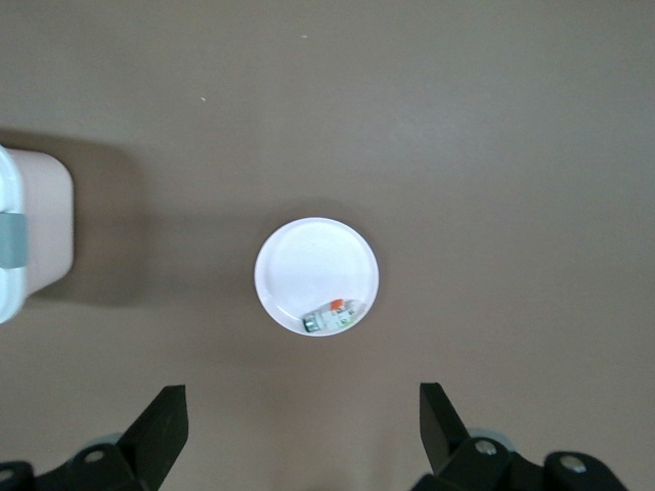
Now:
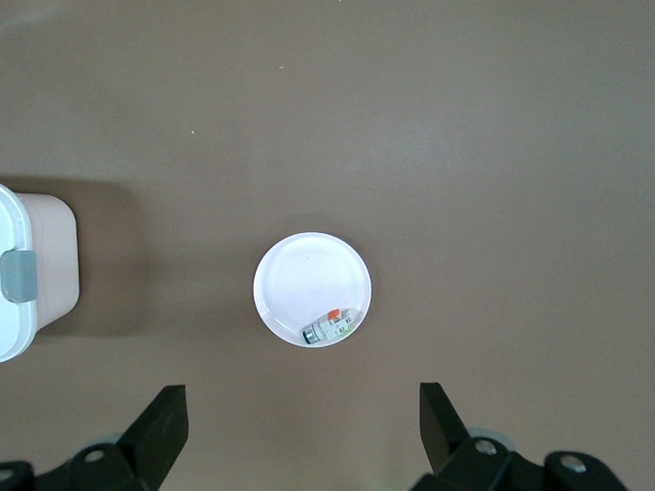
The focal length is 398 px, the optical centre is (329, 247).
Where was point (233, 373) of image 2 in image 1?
[228, 355]
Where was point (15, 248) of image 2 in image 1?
[6, 210]
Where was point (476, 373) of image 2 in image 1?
[476, 376]
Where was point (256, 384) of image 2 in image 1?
[250, 367]
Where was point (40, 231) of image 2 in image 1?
[33, 193]
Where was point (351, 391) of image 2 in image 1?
[347, 382]
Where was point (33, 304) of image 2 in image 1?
[22, 270]
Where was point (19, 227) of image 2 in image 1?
[11, 188]
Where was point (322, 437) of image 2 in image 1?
[313, 425]
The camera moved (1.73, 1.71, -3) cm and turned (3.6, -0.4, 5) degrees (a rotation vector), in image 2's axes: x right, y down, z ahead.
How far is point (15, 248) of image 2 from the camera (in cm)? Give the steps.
In image 1: (6, 210)
Lens distortion: small
Corrected for the turn = (6, 210) rotated by (-3.6, 0.4, -5) degrees = (10, 263)
Parallax in y = 263 − 248 = 15 px
Pixels from centre = 263 − 247 = 16 px
Depth = (focal length × move down − pixels from centre × move ahead) ÷ parallax = (398 × 1.71 − 16 × (-3)) ÷ 15 = (680.58 − (-48)) ÷ 15 = 728.58 ÷ 15 = 48.6 cm
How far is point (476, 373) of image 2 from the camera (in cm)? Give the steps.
In image 1: (476, 376)
Lens distortion: small
Corrected for the turn = (476, 376) rotated by (-3.6, 0.4, -5) degrees = (494, 391)
Parallax in x = 494 − 476 = 18 px
Pixels from centre = 494 − 329 = 165 px
Depth = (focal length × move right − pixels from centre × move ahead) ÷ parallax = (398 × 1.73 − 165 × (-3)) ÷ 18 = (688.54 − (-495)) ÷ 18 = 1183.54 ÷ 18 = 65.8 cm
